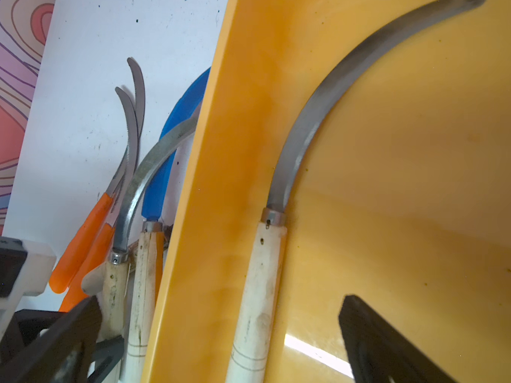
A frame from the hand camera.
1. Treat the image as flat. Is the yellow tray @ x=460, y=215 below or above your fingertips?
In the image, the yellow tray @ x=460, y=215 is above the fingertips.
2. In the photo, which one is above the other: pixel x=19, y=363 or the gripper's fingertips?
In the photo, the gripper's fingertips are above pixel x=19, y=363.
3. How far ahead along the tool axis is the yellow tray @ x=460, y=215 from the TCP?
Looks like 4.3 cm.
